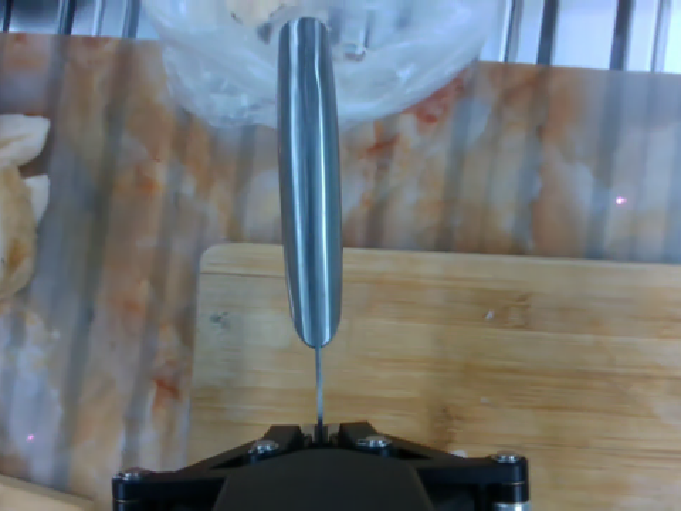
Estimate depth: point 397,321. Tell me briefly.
34.7 cm from the camera.
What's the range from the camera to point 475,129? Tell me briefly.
Close to 36.5 cm.
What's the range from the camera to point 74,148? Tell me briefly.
38.1 cm from the camera.
